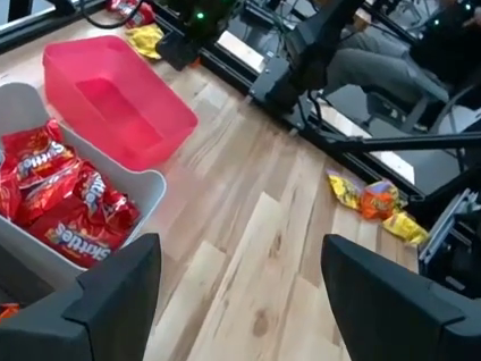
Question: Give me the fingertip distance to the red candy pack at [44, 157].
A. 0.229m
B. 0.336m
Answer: B. 0.336m

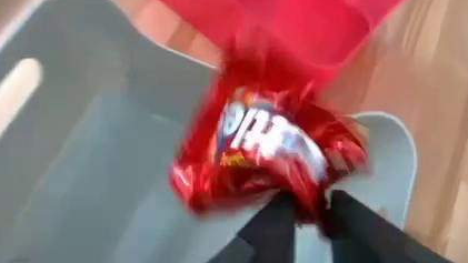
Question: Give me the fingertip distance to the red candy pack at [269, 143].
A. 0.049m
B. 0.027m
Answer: B. 0.027m

